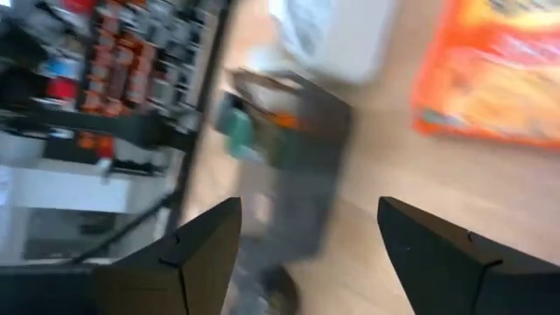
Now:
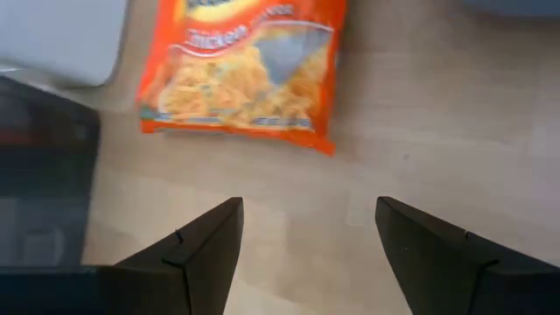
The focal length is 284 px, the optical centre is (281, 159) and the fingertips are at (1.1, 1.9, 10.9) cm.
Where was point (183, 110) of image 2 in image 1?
[489, 120]
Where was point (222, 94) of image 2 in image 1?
[551, 108]
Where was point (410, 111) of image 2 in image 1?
out of view
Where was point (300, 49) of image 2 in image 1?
out of view
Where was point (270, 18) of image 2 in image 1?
out of view
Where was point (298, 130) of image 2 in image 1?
out of view
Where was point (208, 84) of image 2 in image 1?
[532, 96]
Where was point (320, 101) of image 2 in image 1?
out of view
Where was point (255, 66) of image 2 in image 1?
out of view
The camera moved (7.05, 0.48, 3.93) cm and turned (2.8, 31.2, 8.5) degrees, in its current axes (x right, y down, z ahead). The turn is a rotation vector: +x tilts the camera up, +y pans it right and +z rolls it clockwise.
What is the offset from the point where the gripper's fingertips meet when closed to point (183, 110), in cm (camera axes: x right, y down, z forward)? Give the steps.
Same point in image 1: (489, 120)
Lens distortion: small
Without the rotation = (489, 120) rotated by (-2.8, -31.2, -8.5) degrees = (301, 126)
Parallax in x = 301 − 183 = 118 px
Pixels from centre = 301 − 281 = 20 px
Depth = (focal length × move right − pixels from centre × move ahead) ÷ parallax = (284 × 7.05 − 20 × 3.93) ÷ 118 = (2002.2 − 78.6) ÷ 118 = 1923.6 ÷ 118 = 16.3 cm
Right of the camera = (x − centre x) × depth ÷ focal length = (183 − 281) × 16.3 ÷ 284 = -5.6 cm
Down from the camera = (y − centre y) × depth ÷ focal length = (110 − 159) × 16.3 ÷ 284 = -2.8 cm
Offset = (right, down, depth) − fingertips = (-5.6, -2.8, 16.3) − (1.1, 1.9, 10.9) = (-6.7, -4.7, 5.4) cm
Between the fingers? no
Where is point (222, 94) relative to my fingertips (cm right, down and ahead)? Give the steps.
Same point in image 1: (551, 108)
Lens distortion: small
Without the rotation = (551, 108) rotated by (-2.8, -31.2, -8.5) degrees = (336, 114)
Parallax in x = 336 − 222 = 114 px
Pixels from centre = 336 − 281 = 55 px
Depth = (focal length × move right − pixels from centre × move ahead) ÷ parallax = (284 × 7.05 − 55 × 3.93) ÷ 114 = (2002.2 − 216.15) ÷ 114 = 1786.05 ÷ 114 = 15.7 cm
Right of the camera = (x − centre x) × depth ÷ focal length = (222 − 281) × 15.7 ÷ 284 = -3.3 cm
Down from the camera = (y − centre y) × depth ÷ focal length = (94 − 159) × 15.7 ÷ 284 = -3.6 cm
Offset = (right, down, depth) − fingertips = (-3.3, -3.6, 15.7) − (1.1, 1.9, 10.9) = (-4.4, -5.5, 4.8) cm
Between the fingers? no
